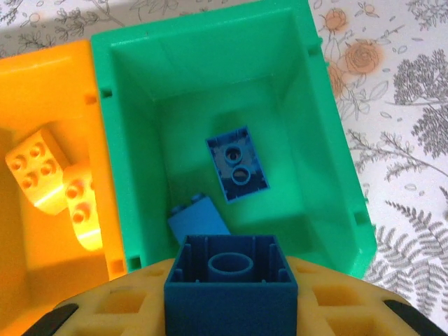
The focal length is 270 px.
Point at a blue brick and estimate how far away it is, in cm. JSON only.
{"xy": [199, 218], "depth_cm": 17.8}
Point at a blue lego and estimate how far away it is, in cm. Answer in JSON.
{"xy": [231, 285], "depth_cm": 6.7}
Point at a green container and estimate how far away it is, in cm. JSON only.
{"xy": [184, 80], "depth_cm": 19.9}
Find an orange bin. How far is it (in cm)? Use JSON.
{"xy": [50, 264], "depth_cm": 20.9}
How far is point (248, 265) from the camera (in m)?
0.085
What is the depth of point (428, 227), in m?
0.206
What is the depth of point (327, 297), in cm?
7.2
